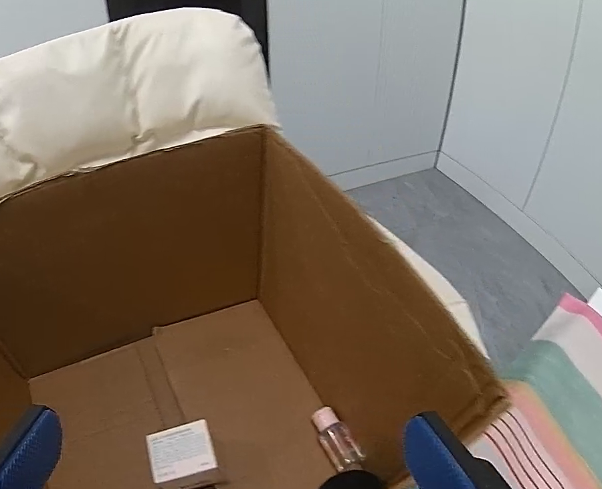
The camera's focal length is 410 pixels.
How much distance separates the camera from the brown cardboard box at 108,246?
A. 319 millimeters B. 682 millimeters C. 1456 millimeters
A
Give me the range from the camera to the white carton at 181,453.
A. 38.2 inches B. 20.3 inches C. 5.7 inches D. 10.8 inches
D
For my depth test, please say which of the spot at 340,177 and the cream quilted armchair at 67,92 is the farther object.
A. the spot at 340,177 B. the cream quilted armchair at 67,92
A
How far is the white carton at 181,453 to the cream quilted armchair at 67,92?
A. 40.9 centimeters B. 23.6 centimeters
A
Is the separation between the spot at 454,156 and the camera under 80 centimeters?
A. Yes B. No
B
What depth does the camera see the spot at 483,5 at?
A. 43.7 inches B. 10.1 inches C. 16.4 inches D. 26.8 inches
A
